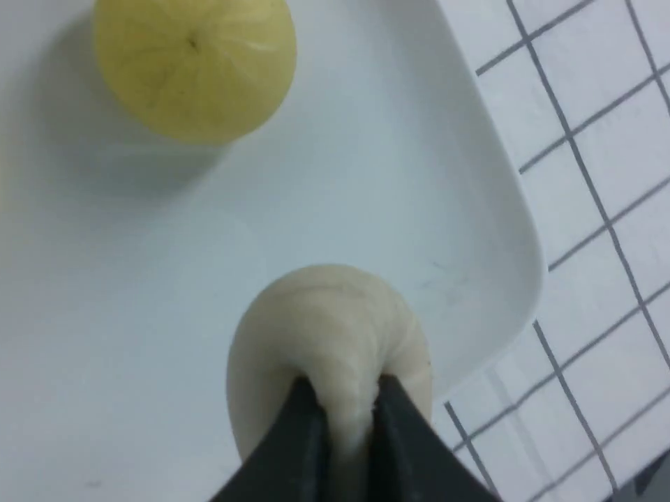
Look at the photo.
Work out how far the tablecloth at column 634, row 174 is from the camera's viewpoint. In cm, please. 26.9
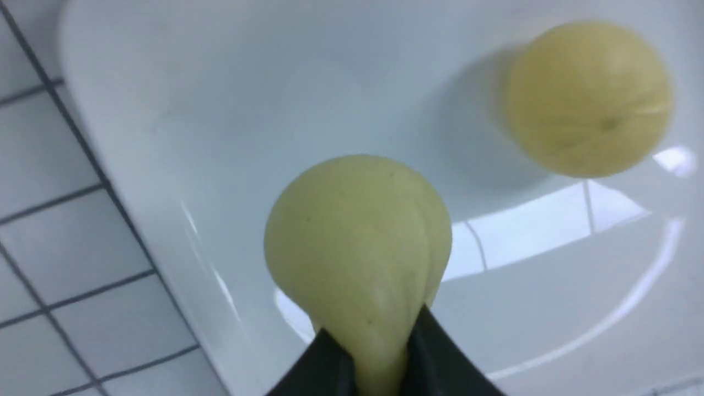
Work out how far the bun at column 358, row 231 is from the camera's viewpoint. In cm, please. 11.5
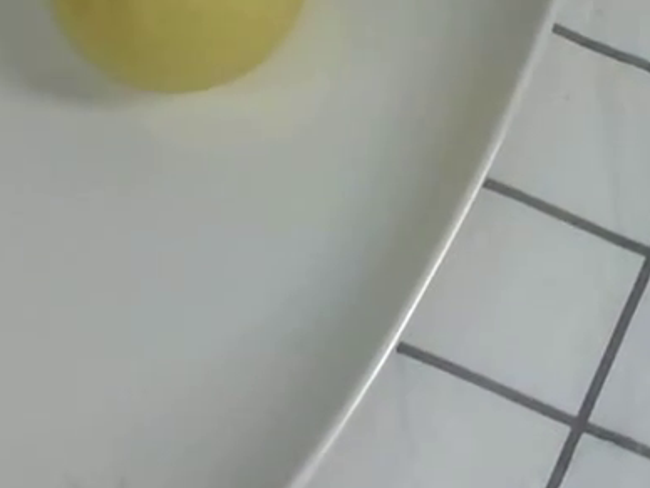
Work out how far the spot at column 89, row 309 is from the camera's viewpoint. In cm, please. 33.2
